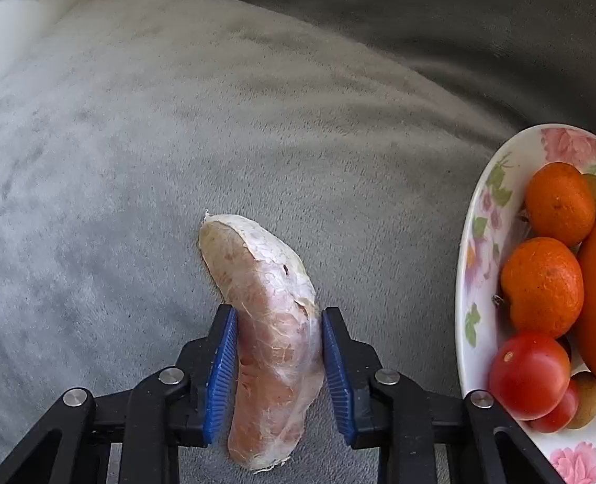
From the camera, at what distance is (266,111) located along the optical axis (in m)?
0.164

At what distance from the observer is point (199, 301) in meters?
0.135

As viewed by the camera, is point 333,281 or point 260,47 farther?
point 260,47

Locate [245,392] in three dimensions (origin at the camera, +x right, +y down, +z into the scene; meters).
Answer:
(-0.018, 0.054, 0.106)

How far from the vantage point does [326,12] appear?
202 mm

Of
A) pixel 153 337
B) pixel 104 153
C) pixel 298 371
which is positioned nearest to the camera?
pixel 298 371

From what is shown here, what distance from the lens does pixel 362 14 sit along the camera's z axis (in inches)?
7.32

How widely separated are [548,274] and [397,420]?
0.077 m

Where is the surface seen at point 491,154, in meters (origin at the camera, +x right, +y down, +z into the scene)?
(0.102, -0.045, 0.143)

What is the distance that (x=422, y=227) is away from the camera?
13.8 cm

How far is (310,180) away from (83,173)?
0.458ft

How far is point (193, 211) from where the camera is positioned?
0.149 metres

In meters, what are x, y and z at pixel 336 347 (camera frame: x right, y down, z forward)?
(0.012, 0.032, 0.095)

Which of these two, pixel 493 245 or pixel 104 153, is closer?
pixel 493 245

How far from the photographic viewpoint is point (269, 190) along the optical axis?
149 millimetres

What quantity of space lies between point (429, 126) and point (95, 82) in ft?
0.780

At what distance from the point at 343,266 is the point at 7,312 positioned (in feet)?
0.658

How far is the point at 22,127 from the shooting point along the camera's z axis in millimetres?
189

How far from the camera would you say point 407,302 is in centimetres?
12.8

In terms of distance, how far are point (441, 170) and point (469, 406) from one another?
0.112m

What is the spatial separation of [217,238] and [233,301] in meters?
0.026

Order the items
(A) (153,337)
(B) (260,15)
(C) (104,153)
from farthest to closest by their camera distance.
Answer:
(B) (260,15)
(C) (104,153)
(A) (153,337)

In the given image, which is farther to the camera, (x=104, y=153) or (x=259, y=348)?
(x=104, y=153)
